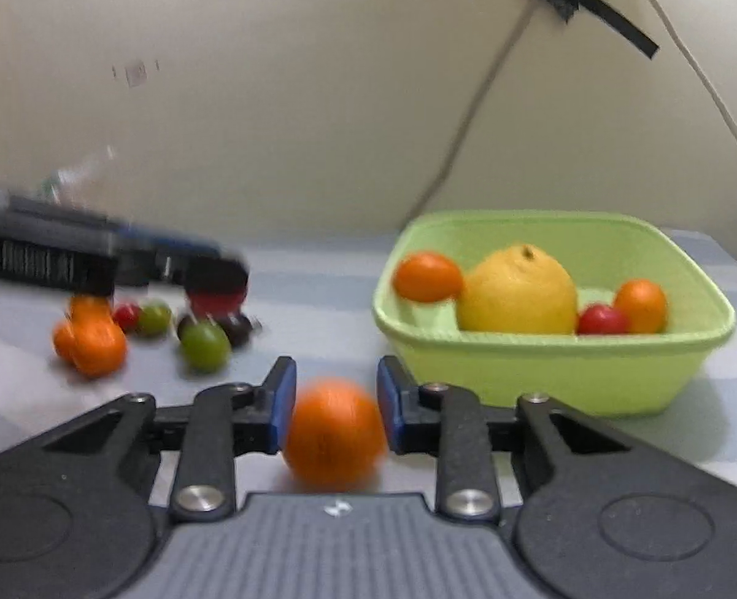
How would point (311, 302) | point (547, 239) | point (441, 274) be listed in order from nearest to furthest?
1. point (441, 274)
2. point (547, 239)
3. point (311, 302)

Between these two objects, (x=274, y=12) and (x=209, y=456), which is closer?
(x=209, y=456)

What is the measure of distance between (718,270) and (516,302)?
10.86 inches

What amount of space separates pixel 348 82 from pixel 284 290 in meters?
0.231

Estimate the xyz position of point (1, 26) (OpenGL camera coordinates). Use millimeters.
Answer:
(-618, 450, -480)

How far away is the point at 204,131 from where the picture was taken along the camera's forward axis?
0.496 m

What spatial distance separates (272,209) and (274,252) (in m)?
0.082

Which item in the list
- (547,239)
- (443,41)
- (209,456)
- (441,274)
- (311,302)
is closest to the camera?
(209,456)

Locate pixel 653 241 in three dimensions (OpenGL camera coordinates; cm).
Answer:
(19.0, 3.4, -26.0)

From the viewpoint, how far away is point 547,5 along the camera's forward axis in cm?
35.0

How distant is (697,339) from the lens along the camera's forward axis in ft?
0.480

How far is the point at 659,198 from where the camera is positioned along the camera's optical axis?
40.7cm

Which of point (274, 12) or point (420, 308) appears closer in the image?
point (420, 308)

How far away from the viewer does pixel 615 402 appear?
0.177m

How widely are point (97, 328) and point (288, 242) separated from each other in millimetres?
267

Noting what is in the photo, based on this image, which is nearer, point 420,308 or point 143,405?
point 143,405

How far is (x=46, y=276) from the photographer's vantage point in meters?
0.102

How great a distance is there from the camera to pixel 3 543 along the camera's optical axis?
1.51 inches

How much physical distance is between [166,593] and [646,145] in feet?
1.641

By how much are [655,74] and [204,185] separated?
53.4 cm

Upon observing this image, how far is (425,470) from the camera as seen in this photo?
182mm

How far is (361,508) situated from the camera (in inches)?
2.24

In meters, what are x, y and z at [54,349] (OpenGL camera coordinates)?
(-0.240, -0.044, -0.292)
